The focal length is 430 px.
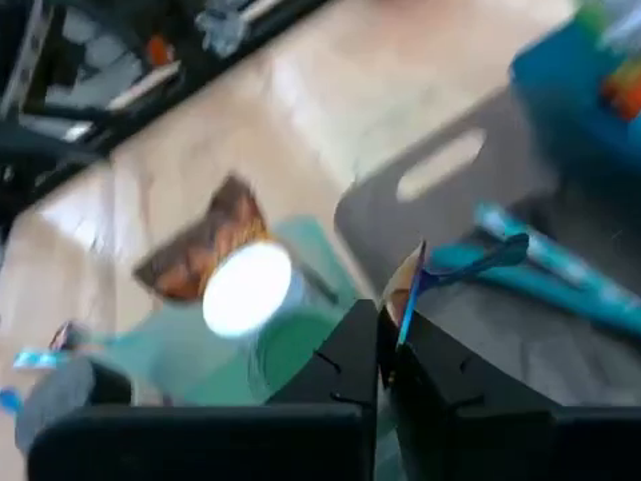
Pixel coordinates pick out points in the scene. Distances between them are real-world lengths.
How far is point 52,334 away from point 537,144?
45.7cm

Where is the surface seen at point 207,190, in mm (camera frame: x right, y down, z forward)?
(-119, -53, 464)

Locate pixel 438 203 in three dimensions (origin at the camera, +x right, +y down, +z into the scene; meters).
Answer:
(0.072, -0.022, 0.260)

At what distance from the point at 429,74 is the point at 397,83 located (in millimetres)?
32

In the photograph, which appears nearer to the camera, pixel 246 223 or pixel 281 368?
pixel 281 368

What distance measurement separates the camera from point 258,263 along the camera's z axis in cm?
19.5

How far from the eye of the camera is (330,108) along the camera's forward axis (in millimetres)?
453

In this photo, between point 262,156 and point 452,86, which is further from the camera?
point 262,156

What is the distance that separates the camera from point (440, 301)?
26.6 centimetres

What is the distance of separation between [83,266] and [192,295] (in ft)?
1.062

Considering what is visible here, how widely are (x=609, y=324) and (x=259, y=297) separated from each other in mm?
177

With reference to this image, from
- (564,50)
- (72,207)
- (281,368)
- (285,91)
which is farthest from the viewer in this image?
(72,207)

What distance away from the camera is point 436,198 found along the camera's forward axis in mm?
257

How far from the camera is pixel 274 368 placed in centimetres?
16.0

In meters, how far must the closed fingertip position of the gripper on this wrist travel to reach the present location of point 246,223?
0.134

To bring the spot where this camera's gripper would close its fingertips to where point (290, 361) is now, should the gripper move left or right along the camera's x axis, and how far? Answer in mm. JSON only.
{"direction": "left", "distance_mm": 25}

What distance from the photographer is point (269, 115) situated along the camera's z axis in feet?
1.652

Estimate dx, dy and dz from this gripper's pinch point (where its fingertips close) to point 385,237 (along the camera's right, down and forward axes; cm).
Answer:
(2.4, -2.1, 14.7)

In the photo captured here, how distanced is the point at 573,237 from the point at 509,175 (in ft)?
0.172

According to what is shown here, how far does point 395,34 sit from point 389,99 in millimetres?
120

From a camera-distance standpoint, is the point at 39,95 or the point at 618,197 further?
the point at 39,95

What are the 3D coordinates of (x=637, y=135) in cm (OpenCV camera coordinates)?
(16.4, -5.4, 21.6)

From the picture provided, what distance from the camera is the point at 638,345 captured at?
20.3cm

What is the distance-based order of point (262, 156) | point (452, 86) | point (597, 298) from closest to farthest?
point (597, 298) → point (452, 86) → point (262, 156)

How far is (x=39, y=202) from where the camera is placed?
0.655 meters

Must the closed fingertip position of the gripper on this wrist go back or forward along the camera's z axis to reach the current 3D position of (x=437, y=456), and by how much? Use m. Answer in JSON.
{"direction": "back", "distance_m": 0.044}

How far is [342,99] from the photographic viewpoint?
1.488 feet
